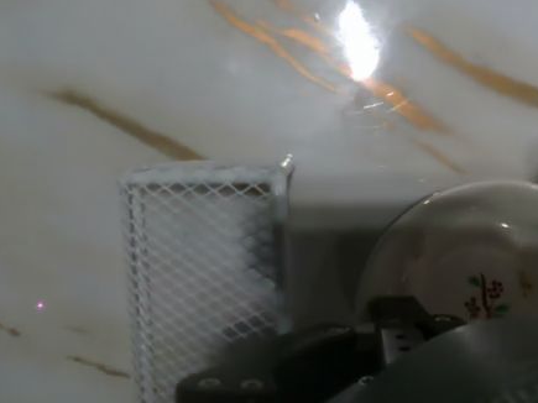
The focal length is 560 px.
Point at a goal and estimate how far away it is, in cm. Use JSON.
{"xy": [205, 272], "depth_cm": 22.4}
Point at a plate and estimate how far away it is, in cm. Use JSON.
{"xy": [497, 272], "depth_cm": 20.9}
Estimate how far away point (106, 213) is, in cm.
22.4
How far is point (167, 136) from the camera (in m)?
0.22
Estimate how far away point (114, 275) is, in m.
0.23
